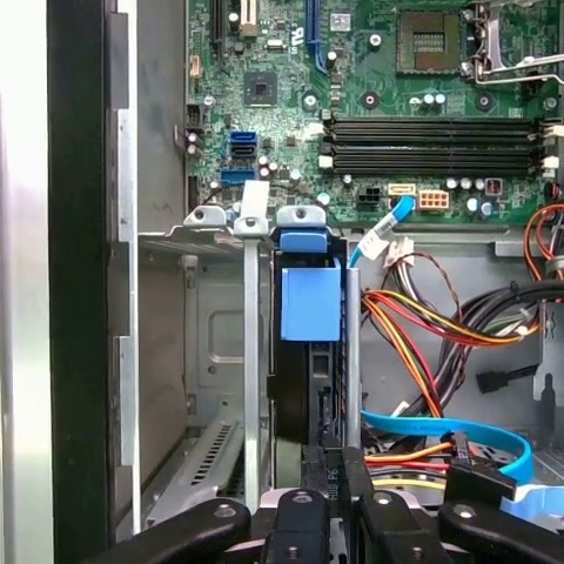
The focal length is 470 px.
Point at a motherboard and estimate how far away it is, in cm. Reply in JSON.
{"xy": [346, 102], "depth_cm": 30.3}
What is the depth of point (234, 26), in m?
0.296
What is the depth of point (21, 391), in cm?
32.8
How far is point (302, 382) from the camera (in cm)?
17.1
